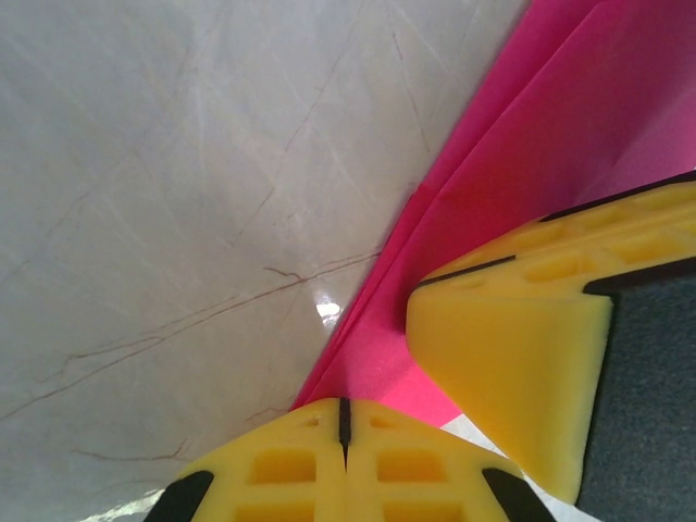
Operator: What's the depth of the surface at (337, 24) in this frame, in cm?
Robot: 6.5 cm.
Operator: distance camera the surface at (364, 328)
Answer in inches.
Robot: 3.5 in.
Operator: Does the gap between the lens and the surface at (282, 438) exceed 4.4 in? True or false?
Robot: False.
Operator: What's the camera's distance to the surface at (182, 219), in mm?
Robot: 64 mm.
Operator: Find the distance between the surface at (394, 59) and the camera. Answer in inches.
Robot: 2.8 in.
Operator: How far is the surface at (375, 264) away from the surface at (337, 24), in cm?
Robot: 4.3 cm.
